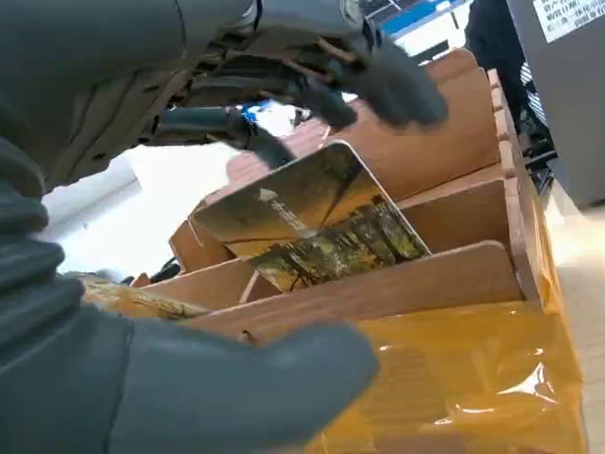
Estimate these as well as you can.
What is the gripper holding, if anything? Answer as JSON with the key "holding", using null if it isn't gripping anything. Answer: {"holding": null}
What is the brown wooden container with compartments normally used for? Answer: Holding and organising small items.
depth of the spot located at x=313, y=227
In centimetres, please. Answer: 11.8
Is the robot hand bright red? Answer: No, the robot hand is dark grey.
